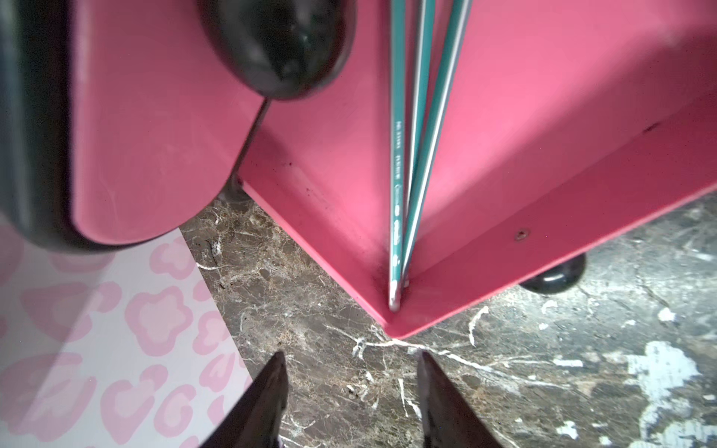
> How far are you from the teal pencil @ (392, 304)? Measure from the fingertips.
6 cm
